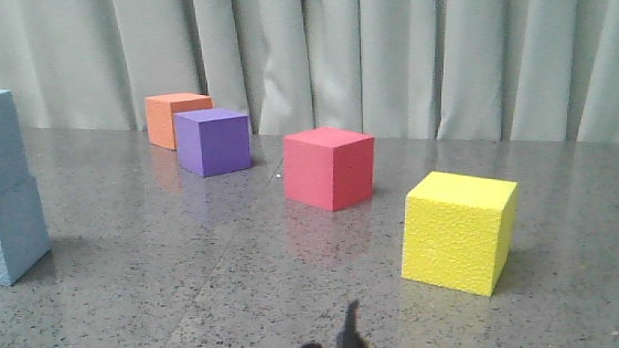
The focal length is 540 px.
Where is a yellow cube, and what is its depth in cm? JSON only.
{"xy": [460, 231], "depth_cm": 33.7}
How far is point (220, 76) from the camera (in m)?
0.749
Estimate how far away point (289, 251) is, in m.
0.408
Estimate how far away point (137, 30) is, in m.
0.733
